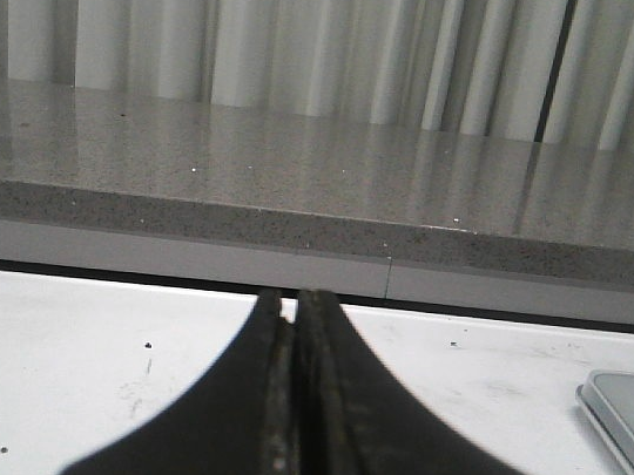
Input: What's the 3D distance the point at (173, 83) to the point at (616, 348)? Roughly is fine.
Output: ~36 inches
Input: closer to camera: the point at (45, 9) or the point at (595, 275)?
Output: the point at (595, 275)
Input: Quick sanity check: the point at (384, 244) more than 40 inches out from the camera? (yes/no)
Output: no
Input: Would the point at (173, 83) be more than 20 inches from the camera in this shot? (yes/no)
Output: yes
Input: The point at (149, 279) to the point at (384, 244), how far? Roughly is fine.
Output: ~10 inches
